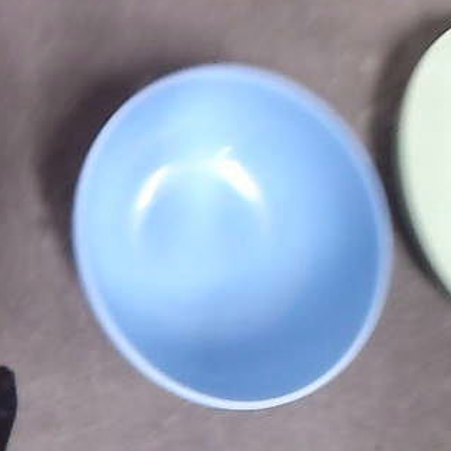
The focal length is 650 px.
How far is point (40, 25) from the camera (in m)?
0.291
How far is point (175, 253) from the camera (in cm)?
29.6
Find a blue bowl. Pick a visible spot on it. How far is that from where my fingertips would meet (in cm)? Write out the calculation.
Where the fingertips would meet: pixel (264, 381), depth ≈ 12.3 cm
Blue bowl: pixel (234, 230), depth ≈ 31.1 cm
Forward = object depth - fingertip depth = 31.1 - 12.3 = 18.8 cm
Right of the fingertips ≈ -1.3 cm
Down from the fingertips ≈ -2.7 cm
Total distance = √(forward² + right² + down²) = √(18.8² + (-1.3)² + (-2.7)²) = 19.0 cm
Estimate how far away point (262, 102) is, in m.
0.288
